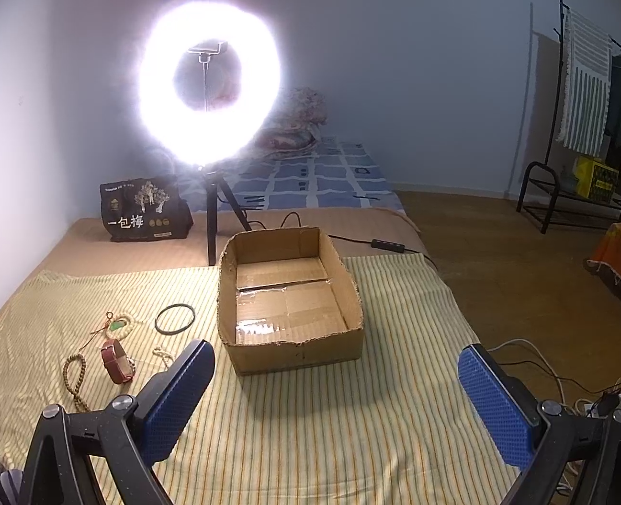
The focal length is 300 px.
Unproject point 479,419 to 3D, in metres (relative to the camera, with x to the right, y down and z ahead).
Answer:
(0.193, 0.197, 0.263)

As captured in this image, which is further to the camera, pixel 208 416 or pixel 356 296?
pixel 356 296

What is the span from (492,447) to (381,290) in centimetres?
30.4

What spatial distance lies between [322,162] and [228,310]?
985mm

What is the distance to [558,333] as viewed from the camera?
2.398ft

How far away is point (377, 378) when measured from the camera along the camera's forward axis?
0.335 meters

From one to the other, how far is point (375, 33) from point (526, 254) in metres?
1.493

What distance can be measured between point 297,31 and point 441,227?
139.6 cm

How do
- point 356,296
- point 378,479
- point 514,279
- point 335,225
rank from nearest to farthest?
point 378,479, point 356,296, point 335,225, point 514,279

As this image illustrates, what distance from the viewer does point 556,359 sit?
644mm

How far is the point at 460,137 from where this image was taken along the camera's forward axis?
5.449ft

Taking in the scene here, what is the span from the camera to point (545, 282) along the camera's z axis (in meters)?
0.983

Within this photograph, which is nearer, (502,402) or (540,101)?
(502,402)

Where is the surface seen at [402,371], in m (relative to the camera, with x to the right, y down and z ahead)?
(0.116, 0.152, 0.341)

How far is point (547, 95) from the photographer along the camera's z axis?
137.4 cm

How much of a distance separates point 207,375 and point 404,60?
6.181ft

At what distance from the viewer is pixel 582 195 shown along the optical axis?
1.300 m

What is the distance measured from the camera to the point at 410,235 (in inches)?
25.81

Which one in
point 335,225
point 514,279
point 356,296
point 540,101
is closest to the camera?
point 356,296

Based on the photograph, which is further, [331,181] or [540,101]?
[540,101]

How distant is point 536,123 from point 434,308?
204.6cm

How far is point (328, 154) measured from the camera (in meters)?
1.404

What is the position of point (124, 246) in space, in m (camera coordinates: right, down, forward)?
(-0.460, -0.016, 0.621)
